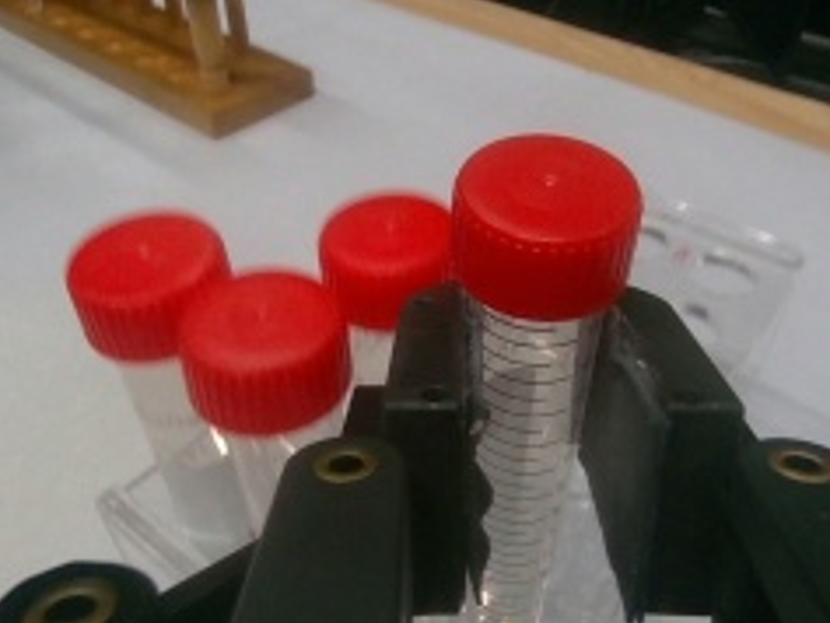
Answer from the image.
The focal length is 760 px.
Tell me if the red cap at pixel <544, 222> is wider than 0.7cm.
yes
